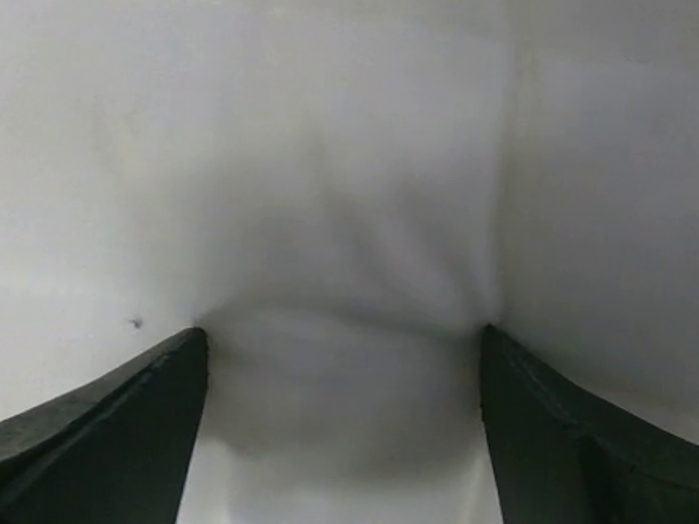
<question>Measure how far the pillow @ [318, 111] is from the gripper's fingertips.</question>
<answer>~5.6 centimeters.</answer>
